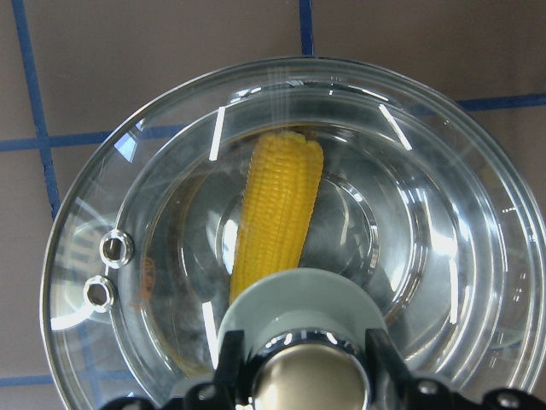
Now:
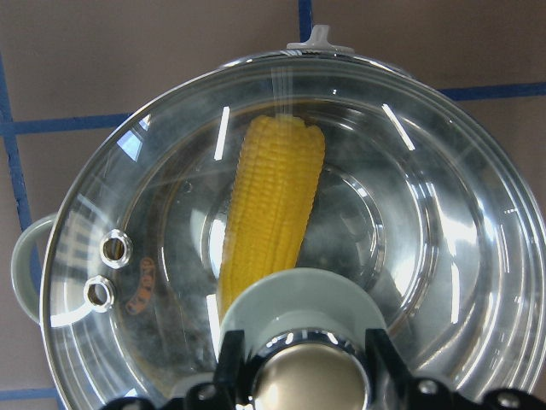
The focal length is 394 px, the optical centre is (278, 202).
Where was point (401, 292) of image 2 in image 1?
[393, 287]
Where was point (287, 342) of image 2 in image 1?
moved
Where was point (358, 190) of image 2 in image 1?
[355, 196]
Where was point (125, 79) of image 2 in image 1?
[147, 97]
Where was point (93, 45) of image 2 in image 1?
[118, 68]
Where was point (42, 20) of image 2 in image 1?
[73, 46]
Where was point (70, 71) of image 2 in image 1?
[98, 91]
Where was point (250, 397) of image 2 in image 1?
moved
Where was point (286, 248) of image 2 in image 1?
[290, 248]
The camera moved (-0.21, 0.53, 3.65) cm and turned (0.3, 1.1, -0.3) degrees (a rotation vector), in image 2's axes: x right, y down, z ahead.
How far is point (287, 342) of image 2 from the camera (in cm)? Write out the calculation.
In image 1: it moved, so can't triangulate
Depth by eye ≈ 13.5 cm
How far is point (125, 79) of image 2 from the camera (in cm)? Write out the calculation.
In image 1: (147, 97)
Lens distortion: small
Corrected for the turn = (147, 97) rotated by (-0.3, -1.1, 0.3) degrees = (139, 98)
Disparity in y = 98 − 79 = 19 px
Pixels from centre = 98 − 202 = -104 px
Depth = (focal length × move down − pixels from centre × move ahead) / disparity = (394 × 0.53 − (-104) × 3.65) / 19 = (208.82 − (-379.6)) / 19 = 588.42 / 19 = 31.0 cm
